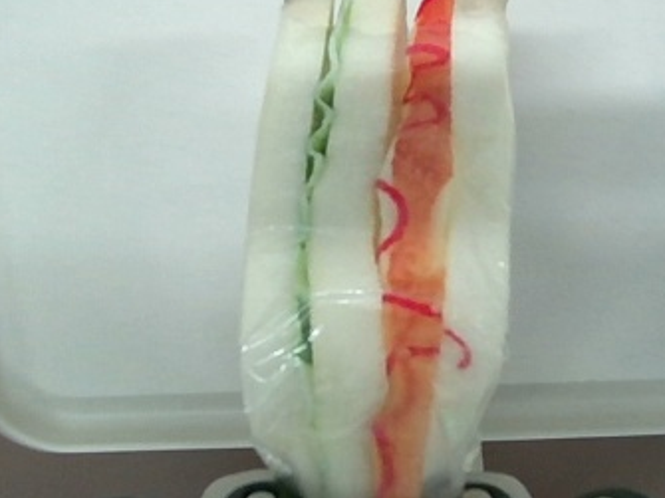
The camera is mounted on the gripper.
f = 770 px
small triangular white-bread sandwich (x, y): (378,304)
